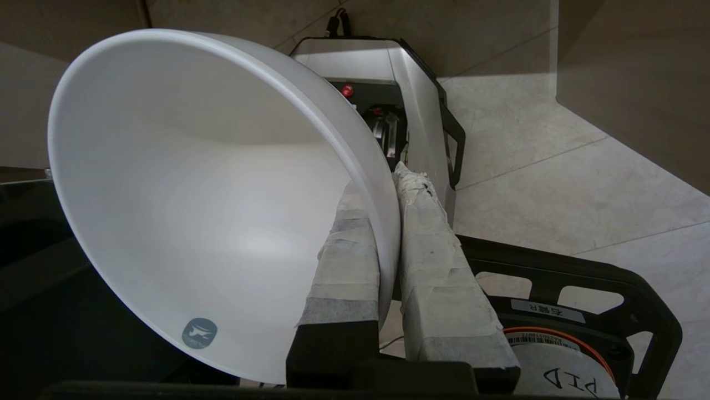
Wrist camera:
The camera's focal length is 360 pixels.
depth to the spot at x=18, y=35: 92.3 cm
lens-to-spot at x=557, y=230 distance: 117.0 cm
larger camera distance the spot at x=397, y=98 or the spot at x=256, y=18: The spot at x=256, y=18
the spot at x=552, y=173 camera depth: 110.1 cm
